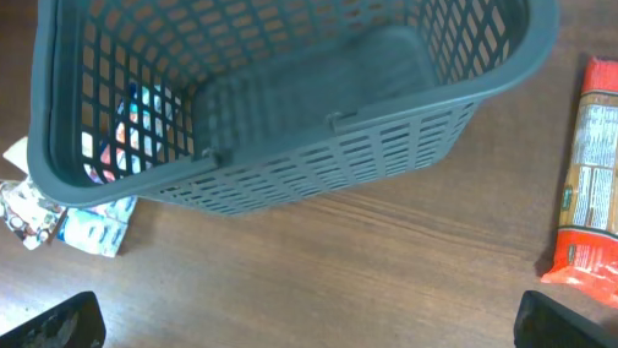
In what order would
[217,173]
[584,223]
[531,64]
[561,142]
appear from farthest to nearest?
[561,142], [584,223], [217,173], [531,64]

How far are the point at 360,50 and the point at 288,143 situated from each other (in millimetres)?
348

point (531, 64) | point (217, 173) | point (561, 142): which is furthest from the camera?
point (561, 142)

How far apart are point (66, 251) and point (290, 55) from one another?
47.1 centimetres

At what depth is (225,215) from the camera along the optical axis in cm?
56.7

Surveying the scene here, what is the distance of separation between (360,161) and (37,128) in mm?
295

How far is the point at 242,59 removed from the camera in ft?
1.993

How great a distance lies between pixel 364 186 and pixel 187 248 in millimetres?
272

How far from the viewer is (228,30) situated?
0.551 metres

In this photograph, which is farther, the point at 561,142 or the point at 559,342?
the point at 561,142

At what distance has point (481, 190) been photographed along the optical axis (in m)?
0.515

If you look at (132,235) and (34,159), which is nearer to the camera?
(34,159)

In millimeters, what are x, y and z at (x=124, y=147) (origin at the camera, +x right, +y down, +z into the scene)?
(-202, -29, 436)

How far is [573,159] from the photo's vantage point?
0.483 meters

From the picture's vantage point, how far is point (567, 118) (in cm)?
51.8

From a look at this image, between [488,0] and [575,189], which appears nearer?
[488,0]

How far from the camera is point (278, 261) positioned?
549 mm

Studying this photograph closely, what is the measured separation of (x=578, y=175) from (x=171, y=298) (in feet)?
1.825

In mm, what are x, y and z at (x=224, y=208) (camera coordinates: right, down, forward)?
(-103, 43, 489)

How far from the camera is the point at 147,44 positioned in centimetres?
51.6

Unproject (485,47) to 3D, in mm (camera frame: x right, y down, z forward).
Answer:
(163, -117, 362)

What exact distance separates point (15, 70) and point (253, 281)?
2.200 feet

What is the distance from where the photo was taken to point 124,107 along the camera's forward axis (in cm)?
46.0
